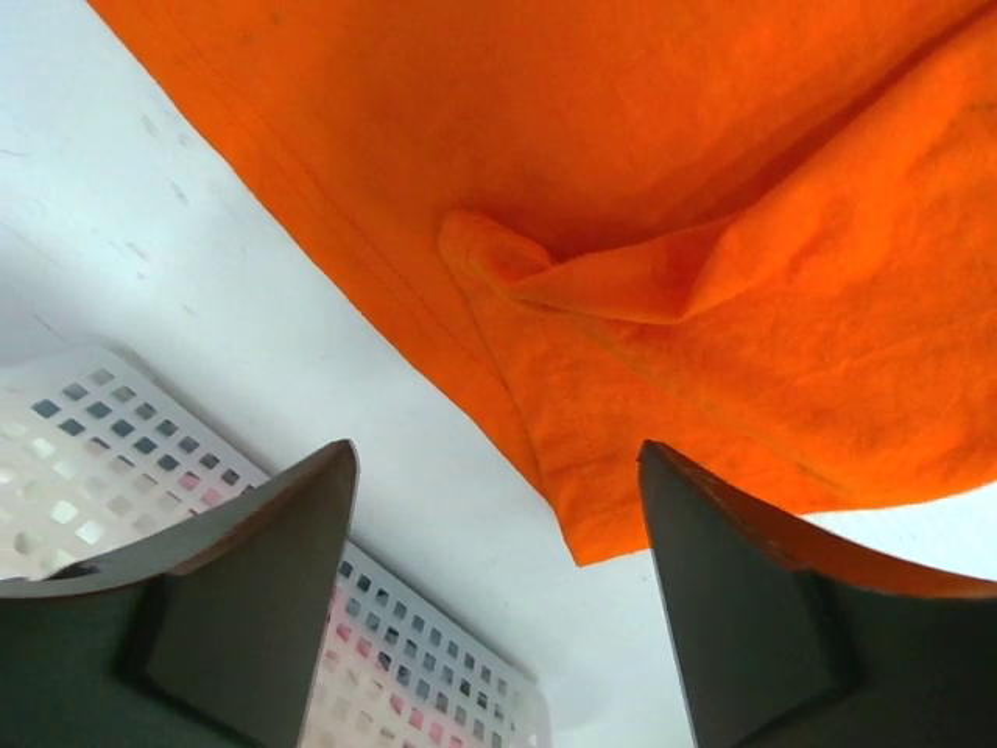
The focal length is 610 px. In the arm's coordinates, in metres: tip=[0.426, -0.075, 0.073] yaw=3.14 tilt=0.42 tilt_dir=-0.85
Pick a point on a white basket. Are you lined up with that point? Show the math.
White basket: at (109, 463)
Spot straight below the gripper: (548, 342)
Offset right in the picture: about -0.148 m
Offset up in the picture: about -0.046 m
Picture right, in the arm's axes = (cos(yaw), sin(yaw)) = (cos(3.14), sin(3.14)) = (-1.000, 0.002)
Picture up, in the arm's axes = (-sin(yaw), cos(yaw)) = (-0.002, -1.000)
Move = offset right * picture right + offset up * picture up = -0.148 * (-1.000, 0.002) + (-0.046) * (-0.002, -1.000) = (0.148, 0.046) m
Target = tip + move = (0.426, -0.075) + (0.148, 0.046) = (0.574, -0.029) m
Length of the move = sqrt(0.148^2 + 0.046^2) = 0.155 m
Lined up (within 0.02 m)? 0.155 >= 0.02, so no
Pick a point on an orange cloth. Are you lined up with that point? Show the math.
Orange cloth: at (697, 225)
Spot straight below the gripper: (548, 342)
Offset right in the picture: about 0.039 m
Offset up in the picture: about 0.042 m
Picture right, in the arm's axes = (cos(yaw), sin(yaw)) = (cos(3.14), sin(3.14)) = (-1.000, 0.002)
Picture up, in the arm's axes = (-sin(yaw), cos(yaw)) = (-0.002, -1.000)
Move = offset right * picture right + offset up * picture up = 0.039 * (-1.000, 0.002) + 0.042 * (-0.002, -1.000) = (-0.039, -0.042) m
Target = tip + move = (0.426, -0.075) + (-0.039, -0.042) = (0.387, -0.117) m
Length of the move = sqrt((-0.039)^2 + (-0.042)^2) = 0.057 m
Lined up (within 0.02 m)? 0.057 >= 0.02, so no
